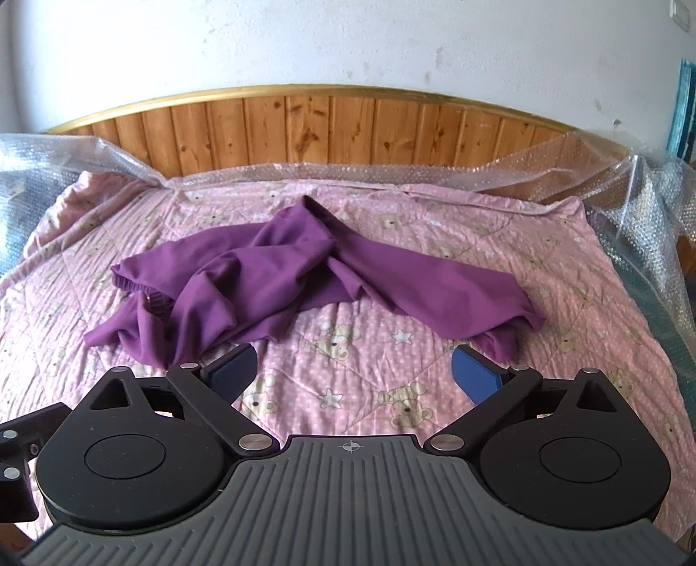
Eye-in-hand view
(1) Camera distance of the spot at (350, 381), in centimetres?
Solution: 37.3 centimeters
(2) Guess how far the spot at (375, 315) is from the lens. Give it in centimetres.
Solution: 44.9 centimeters
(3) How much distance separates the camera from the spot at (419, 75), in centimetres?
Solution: 51.9 centimeters
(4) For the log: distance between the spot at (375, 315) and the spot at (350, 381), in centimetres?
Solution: 11.0 centimeters
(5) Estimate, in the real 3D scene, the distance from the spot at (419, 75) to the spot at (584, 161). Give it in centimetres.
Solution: 42.2 centimeters
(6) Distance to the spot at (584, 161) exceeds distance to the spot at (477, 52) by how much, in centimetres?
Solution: 9.9 centimeters
